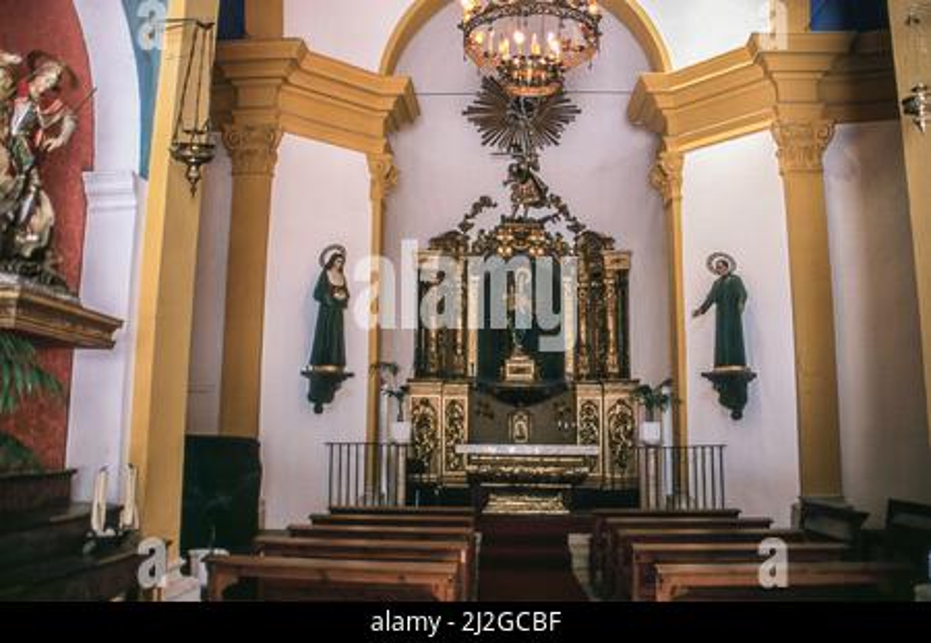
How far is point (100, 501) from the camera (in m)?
3.906
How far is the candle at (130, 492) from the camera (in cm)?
415.6
